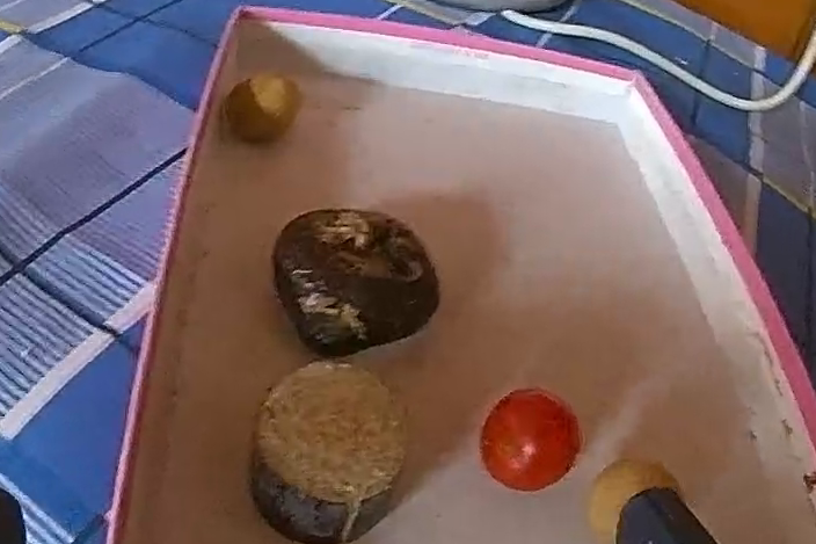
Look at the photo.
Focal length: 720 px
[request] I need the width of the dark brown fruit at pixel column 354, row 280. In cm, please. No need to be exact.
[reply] 4 centimeters
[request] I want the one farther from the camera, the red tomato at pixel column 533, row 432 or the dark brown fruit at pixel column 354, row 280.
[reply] the dark brown fruit
